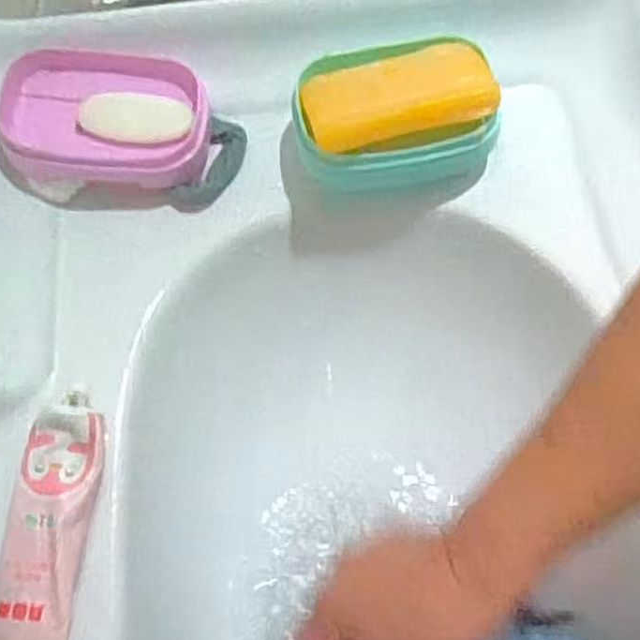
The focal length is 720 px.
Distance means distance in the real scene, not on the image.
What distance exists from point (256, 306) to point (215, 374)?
0.170 feet

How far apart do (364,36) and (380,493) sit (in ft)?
0.987

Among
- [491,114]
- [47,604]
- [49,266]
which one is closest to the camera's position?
[47,604]

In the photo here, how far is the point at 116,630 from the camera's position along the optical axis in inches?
16.73

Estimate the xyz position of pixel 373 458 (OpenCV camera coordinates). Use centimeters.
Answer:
(3.6, 9.5, 48.8)

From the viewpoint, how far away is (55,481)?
371 mm

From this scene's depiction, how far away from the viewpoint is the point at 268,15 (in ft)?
1.505

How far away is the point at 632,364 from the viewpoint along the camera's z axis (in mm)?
279

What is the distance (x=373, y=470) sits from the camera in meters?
0.488

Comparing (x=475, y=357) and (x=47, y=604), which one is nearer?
(x=47, y=604)

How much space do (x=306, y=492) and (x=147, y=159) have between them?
0.235 metres

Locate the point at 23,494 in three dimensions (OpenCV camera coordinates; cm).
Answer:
(-15.2, 9.0, 37.3)

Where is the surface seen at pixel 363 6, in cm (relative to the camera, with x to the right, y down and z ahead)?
(2.7, -19.8, 46.0)

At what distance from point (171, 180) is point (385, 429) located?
0.701ft

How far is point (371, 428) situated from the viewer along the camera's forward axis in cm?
48.9

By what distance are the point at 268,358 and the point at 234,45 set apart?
0.202 metres

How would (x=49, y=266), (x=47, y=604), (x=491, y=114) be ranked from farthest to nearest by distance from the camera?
(x=49, y=266) > (x=491, y=114) > (x=47, y=604)

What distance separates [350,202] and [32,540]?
0.259 meters

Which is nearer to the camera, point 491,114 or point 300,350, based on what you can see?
point 491,114

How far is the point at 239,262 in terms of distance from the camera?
46.1 cm

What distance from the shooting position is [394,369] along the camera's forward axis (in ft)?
1.594

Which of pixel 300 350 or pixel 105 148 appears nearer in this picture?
pixel 105 148

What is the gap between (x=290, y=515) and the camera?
477mm
